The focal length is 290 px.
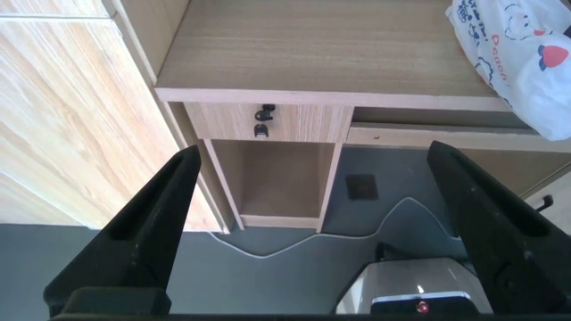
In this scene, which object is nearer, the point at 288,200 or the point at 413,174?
the point at 288,200

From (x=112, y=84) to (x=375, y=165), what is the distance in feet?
3.26

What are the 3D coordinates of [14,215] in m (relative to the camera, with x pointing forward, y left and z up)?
(1.048, 0.978, -0.170)

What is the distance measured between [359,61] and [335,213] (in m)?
0.71

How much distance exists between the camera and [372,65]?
487 mm

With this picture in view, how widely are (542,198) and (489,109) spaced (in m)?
0.58

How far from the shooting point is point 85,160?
0.68 metres

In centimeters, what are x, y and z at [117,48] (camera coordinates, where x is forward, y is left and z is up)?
(40.3, 23.5, 16.7)

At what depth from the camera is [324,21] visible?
0.54 metres

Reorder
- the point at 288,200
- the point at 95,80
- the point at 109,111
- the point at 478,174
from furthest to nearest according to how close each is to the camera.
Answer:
the point at 288,200, the point at 109,111, the point at 95,80, the point at 478,174

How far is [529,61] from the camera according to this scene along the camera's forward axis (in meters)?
0.37

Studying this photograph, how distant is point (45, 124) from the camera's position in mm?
566

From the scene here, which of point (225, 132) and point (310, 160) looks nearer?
point (225, 132)

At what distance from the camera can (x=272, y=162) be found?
1.07 meters

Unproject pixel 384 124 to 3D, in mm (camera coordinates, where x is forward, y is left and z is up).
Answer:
(561, -190, 84)

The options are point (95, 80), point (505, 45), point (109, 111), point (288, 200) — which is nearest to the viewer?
point (505, 45)

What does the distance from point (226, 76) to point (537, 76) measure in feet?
1.40

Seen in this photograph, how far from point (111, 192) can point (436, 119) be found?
0.85 meters

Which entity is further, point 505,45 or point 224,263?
point 224,263

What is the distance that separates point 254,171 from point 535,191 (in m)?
0.84

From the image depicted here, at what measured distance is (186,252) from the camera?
3.410 ft

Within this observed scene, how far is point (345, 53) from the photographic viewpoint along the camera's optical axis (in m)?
0.50

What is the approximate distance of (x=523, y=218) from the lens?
0.09 meters
